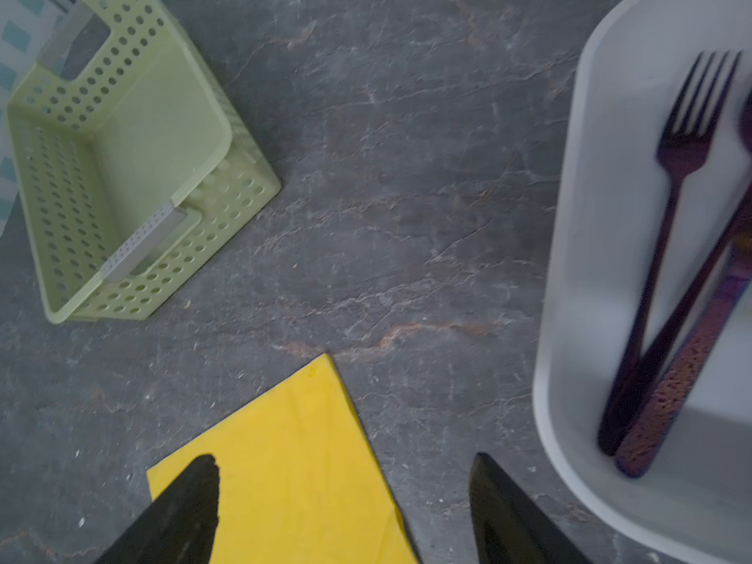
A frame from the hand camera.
A puck slides from the white tub near (x=610, y=142) horizontally toward the right border of the image. Will it go over the image's central vertical line? Answer: No.
Suppose the arm on whichever side of the frame is closer handles the white tub near (x=610, y=142). Is that the right-side arm? Answer: Yes.
If the gripper slid straight sideways into the fork near (x=669, y=212), which side of the fork near (x=669, y=212), as the camera sees it, would not take the hit, left or right? Answer: Right.
If this image were displayed mirrored, would the fork near (x=669, y=212) show up on the right or left half? Answer: Left.
